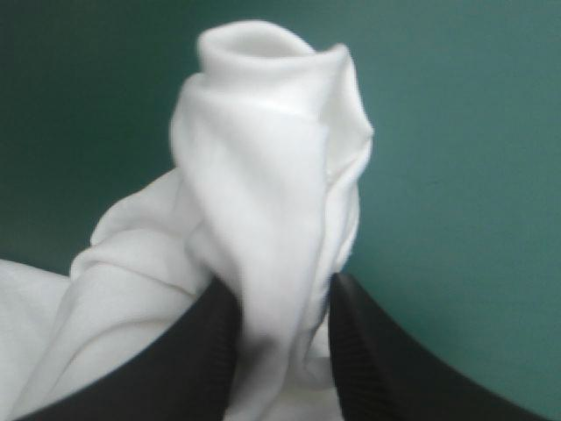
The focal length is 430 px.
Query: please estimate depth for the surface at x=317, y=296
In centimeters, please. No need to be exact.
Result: 11
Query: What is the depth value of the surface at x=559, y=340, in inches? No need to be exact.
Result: 6
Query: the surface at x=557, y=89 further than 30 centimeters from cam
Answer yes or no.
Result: No.
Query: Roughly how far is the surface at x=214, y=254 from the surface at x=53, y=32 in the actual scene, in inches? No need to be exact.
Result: 5
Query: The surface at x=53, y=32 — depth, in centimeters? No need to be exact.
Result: 18
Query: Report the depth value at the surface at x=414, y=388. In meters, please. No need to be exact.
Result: 0.07
